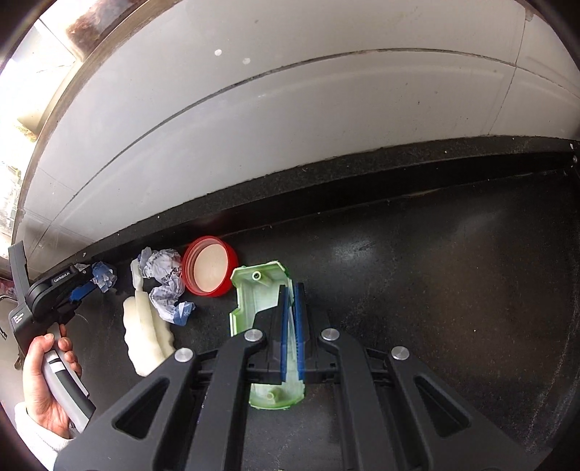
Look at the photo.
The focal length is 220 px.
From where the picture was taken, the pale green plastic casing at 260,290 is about 12.8 cm away.
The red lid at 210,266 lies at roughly 17.2 cm from the camera.
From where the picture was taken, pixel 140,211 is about 16.3 cm away.
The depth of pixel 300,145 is 12.5 cm.
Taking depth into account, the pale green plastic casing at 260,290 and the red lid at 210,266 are 6.5 cm apart.
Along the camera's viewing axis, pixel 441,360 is 10.4 cm out.
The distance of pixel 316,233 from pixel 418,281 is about 7.8 cm.
